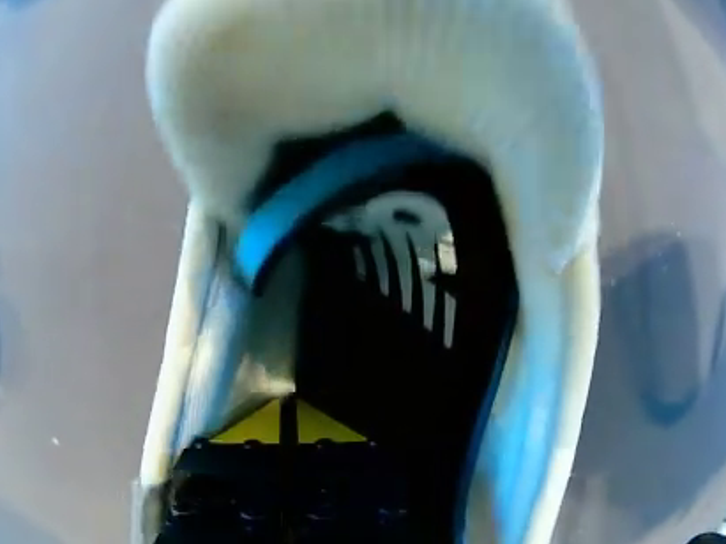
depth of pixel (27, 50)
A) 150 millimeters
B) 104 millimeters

A

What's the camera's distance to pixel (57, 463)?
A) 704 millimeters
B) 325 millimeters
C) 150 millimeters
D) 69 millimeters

C

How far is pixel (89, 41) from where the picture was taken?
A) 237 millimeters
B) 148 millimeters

B

